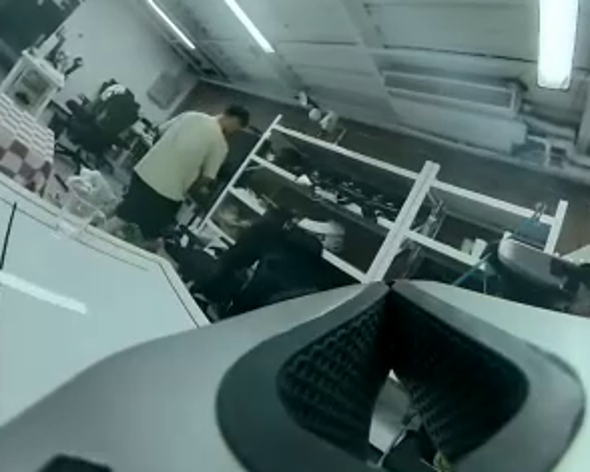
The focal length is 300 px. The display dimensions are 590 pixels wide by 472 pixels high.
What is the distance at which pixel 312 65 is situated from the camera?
361.4 centimetres

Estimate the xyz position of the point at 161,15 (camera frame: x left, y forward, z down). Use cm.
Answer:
(249.1, 423.6, -344.8)

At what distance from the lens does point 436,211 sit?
2460 millimetres

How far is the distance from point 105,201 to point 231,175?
198.8 cm

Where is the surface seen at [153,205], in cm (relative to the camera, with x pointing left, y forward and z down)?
(100.6, 219.1, -17.4)

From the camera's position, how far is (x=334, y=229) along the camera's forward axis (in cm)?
274.3

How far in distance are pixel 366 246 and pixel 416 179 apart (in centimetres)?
88.2

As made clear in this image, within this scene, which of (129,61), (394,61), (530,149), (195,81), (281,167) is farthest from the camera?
(195,81)

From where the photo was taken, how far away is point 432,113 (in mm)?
2447

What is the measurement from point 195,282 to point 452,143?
8.368 feet

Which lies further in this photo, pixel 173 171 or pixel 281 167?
pixel 281 167

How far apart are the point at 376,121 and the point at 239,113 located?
1924mm

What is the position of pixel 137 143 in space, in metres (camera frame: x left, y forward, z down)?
(3.044, 5.558, -1.563)

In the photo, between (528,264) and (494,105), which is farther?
(494,105)

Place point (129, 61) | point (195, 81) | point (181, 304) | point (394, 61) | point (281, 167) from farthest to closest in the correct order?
point (195, 81) → point (129, 61) → point (281, 167) → point (394, 61) → point (181, 304)

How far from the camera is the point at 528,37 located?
4.294 feet

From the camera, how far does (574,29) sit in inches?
31.18

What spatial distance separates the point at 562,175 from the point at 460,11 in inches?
66.98

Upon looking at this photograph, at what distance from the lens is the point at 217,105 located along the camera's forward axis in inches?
217.43

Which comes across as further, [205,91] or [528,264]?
[205,91]

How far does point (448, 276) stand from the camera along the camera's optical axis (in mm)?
2404

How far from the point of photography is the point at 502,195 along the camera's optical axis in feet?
7.612

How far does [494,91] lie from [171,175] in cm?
250.0
